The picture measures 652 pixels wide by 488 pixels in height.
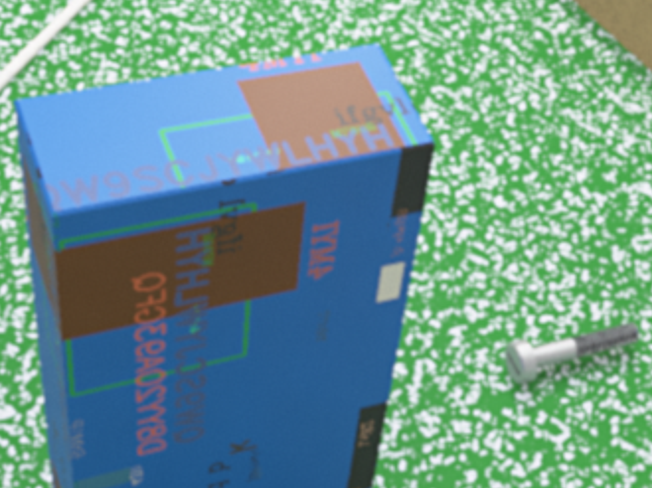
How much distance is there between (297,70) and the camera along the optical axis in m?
0.360

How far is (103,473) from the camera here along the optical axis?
0.399 meters

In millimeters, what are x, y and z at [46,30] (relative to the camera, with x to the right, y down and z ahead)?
(-116, -89, 622)

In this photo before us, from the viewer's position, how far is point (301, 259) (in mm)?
361

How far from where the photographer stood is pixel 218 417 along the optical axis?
1.307 ft

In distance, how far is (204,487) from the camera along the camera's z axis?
1.381 ft

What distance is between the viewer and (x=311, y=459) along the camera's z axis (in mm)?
430

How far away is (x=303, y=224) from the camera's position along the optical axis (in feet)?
1.154

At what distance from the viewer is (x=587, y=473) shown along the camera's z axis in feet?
1.626

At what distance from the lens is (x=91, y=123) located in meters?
0.341

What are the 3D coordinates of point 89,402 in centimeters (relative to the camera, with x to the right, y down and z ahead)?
(-5.9, 4.0, 37.4)
